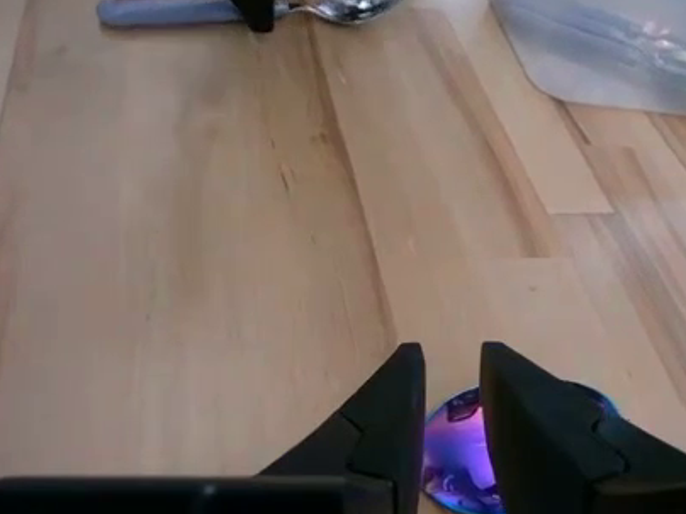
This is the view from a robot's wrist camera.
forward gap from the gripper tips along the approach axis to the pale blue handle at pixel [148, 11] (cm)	20.0
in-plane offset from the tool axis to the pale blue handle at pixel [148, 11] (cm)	13.8 to the left, then 7.9 up
